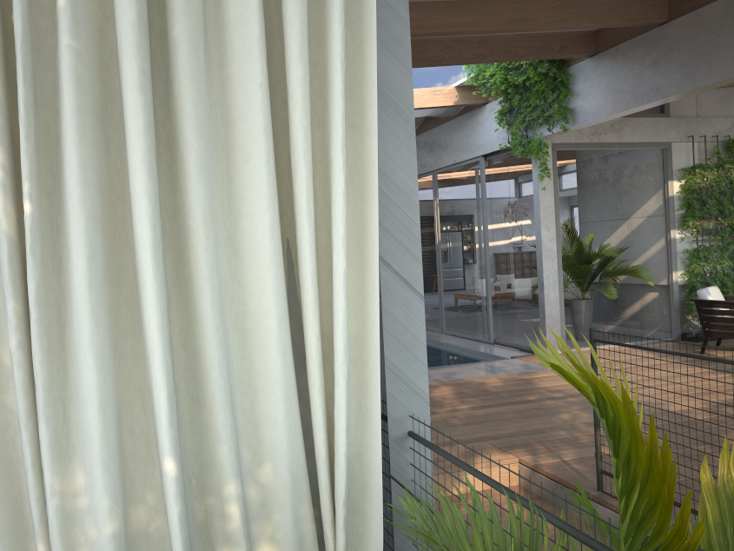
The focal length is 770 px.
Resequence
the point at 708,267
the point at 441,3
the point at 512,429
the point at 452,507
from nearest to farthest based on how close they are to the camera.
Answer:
the point at 452,507
the point at 512,429
the point at 441,3
the point at 708,267

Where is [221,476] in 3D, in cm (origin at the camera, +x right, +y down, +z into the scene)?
(-37, 52, 200)

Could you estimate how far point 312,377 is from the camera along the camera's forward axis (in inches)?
83.8

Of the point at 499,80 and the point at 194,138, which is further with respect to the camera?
the point at 499,80

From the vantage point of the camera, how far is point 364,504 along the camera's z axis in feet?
7.29

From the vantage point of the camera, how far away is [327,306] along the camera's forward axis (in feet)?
7.27

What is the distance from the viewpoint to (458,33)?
664cm

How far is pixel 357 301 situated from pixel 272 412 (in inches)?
15.6

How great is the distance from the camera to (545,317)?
969 cm

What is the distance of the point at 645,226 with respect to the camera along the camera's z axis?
10.2m

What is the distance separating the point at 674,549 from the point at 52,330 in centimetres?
145

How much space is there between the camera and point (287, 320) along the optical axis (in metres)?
2.10

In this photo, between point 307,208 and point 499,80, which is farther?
point 499,80

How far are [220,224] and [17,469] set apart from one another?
0.81 meters

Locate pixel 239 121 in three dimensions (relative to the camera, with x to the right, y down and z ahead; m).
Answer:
(-0.34, -0.41, 2.05)

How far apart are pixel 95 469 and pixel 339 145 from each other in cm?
102

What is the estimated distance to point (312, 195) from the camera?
6.87 ft

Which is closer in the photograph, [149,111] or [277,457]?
[149,111]

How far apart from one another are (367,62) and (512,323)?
29.2 ft

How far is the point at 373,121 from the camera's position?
7.02 feet

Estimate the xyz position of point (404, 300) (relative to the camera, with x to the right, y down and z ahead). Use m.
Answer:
(0.11, 0.07, 2.33)

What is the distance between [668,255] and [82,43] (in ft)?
31.7

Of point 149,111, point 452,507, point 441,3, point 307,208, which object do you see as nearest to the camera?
point 452,507
